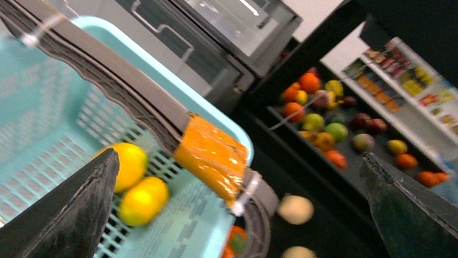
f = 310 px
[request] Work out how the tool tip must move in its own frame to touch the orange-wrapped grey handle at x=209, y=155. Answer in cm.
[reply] Left 1.1 centimeters, then down 5.8 centimeters, then forward 7.2 centimeters.
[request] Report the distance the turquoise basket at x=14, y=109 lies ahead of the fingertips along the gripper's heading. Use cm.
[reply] 22.1 centimeters.
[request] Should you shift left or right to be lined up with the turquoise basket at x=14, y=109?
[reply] Left.
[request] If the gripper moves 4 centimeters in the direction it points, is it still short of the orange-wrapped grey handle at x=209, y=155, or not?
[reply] Yep.
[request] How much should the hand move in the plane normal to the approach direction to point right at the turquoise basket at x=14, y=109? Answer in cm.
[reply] Left 23.9 centimeters, then down 11.9 centimeters.
